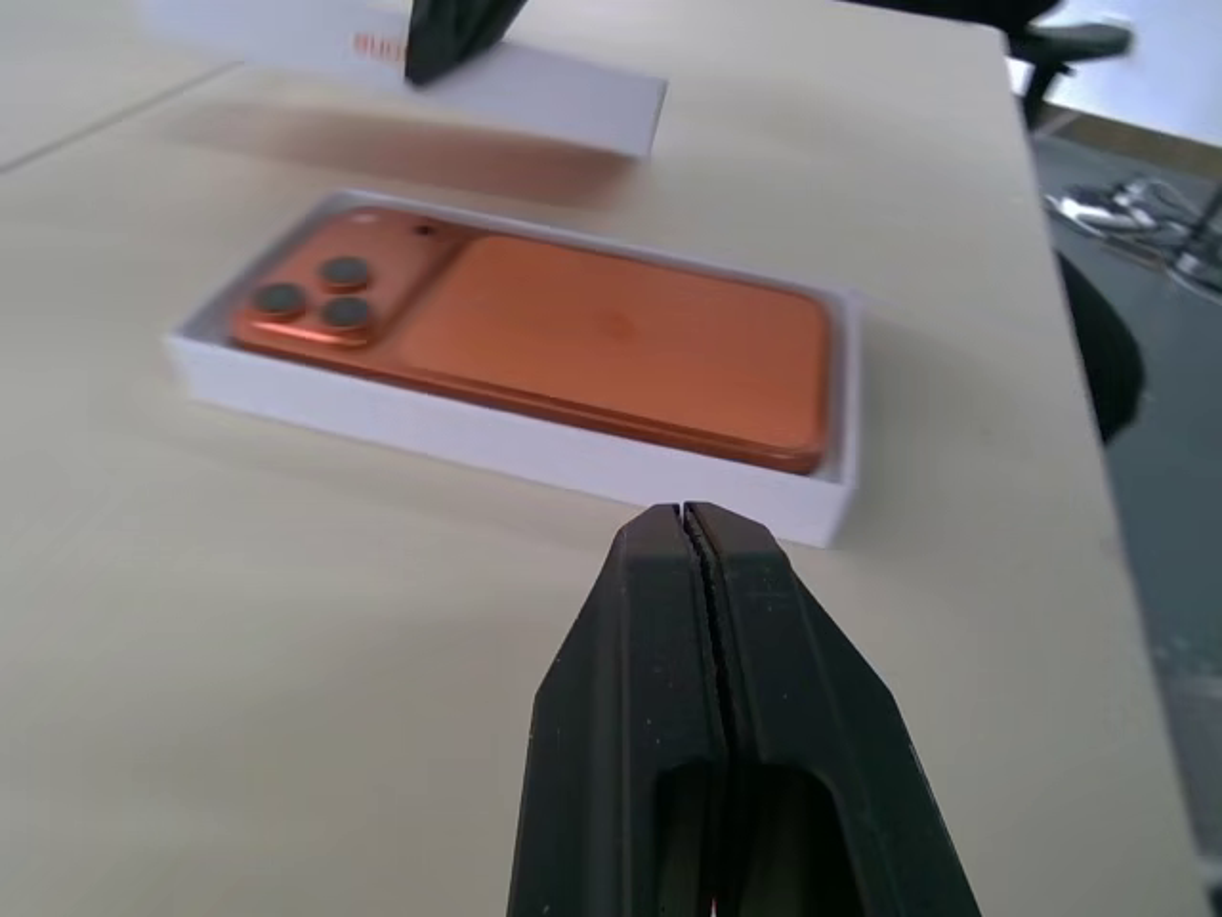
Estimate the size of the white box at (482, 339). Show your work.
Actual size ≈ 17.1 cm
Edges: (230, 281), (859, 426)
Size in pixels = √((859 − 230)² + (426 − 281)²) = 645 px
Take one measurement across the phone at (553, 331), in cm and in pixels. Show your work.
Actual size ≈ 15.0 cm
Edges: (269, 271), (827, 389)
Size in pixels = √((827 − 269)² + (389 − 271)²) = 570 px
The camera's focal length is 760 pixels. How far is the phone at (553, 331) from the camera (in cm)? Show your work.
Distance from the camera = focal length × actual size / size in pixels = 760 × 15.0 / 570 = 20.0 cm
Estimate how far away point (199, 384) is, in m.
0.198
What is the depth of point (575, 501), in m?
0.188
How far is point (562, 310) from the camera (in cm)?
20.2
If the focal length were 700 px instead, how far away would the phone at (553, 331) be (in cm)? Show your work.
Distance from the camera = focal length × actual size / size in pixels = 700 × 15.0 / 570 = 18.4 cm
